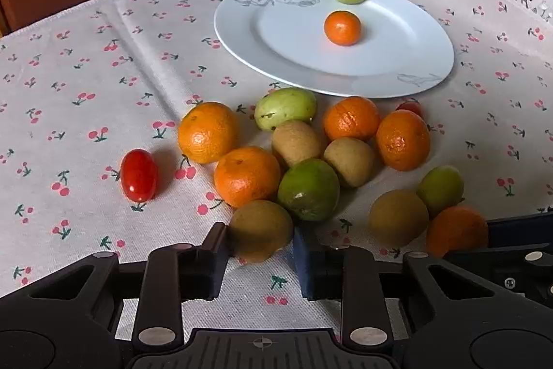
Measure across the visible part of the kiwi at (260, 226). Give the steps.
Real size ≈ 2.7 cm
Opposite edges: (256, 200), (267, 259)
Size in pixels = √((267 − 256)² + (259 − 200)²) = 60 px
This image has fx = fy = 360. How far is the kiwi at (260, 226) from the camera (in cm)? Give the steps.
Depth = focal length × real size / size in pixels = 360 × 2.7 / 60 = 16.2 cm
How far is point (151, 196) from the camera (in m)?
0.182
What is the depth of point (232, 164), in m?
0.174
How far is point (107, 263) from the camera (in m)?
0.087
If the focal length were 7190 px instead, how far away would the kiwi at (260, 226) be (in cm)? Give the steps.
Depth = focal length × real size / size in pixels = 7190 × 2.7 / 60 = 323.6 cm
